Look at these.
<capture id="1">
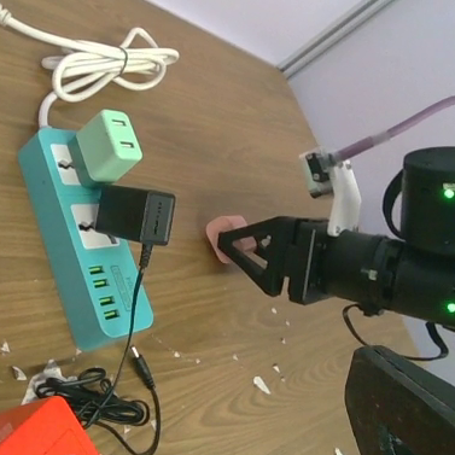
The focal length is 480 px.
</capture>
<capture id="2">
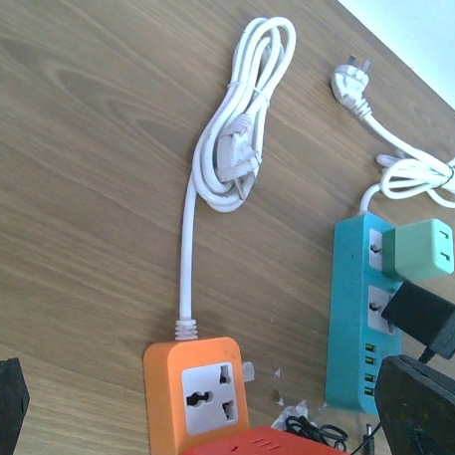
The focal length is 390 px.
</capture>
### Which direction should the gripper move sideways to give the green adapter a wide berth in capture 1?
right

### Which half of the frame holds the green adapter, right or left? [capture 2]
right

